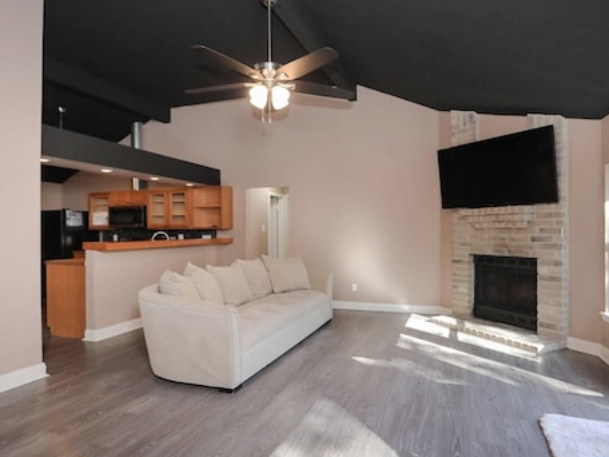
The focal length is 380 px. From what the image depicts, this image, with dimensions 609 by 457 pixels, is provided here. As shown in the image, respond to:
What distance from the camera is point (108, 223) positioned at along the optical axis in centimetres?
708

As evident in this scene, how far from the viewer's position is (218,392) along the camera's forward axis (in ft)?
9.44

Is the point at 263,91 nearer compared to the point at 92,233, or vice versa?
the point at 263,91

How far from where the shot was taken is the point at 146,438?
2.23 meters

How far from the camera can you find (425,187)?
523cm

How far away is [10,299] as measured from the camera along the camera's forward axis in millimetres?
3008

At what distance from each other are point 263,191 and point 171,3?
11.7 feet

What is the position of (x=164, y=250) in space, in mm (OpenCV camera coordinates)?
(-1853, 294, 5108)

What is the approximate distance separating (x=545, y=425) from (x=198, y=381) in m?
2.38

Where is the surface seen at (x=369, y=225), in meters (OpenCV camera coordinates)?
(0.97, -0.05, 5.55)

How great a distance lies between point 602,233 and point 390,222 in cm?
252

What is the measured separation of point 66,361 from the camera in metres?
3.58

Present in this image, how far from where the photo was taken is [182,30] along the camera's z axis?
13.7ft

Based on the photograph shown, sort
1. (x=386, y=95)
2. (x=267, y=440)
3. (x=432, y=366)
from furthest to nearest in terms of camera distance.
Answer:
1. (x=386, y=95)
2. (x=432, y=366)
3. (x=267, y=440)

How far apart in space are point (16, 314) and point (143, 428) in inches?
61.2

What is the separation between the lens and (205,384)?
2.92 metres

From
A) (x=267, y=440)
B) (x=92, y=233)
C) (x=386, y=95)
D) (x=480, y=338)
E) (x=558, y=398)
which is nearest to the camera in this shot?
(x=267, y=440)

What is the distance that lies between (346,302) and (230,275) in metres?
2.28

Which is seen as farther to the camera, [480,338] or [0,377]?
[480,338]

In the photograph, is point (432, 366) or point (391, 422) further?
point (432, 366)

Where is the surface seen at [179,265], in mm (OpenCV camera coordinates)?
(-1746, 517, 5373)

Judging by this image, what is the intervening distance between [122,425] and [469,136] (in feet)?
15.0

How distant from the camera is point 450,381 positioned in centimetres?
297
